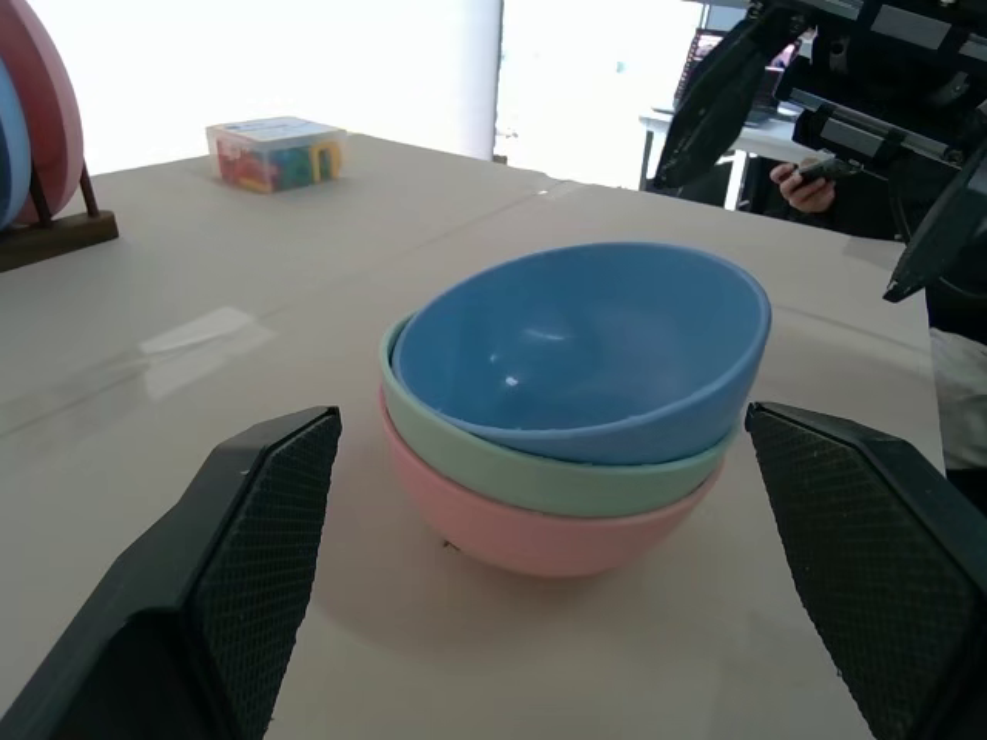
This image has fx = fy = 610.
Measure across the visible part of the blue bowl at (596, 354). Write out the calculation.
Actual size ≈ 12.4 cm
Opposite edges: (394, 354), (761, 354)
Apparent size = 761 − 394 = 367 px
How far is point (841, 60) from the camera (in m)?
0.205
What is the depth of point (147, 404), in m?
0.323
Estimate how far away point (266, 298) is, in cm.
43.8
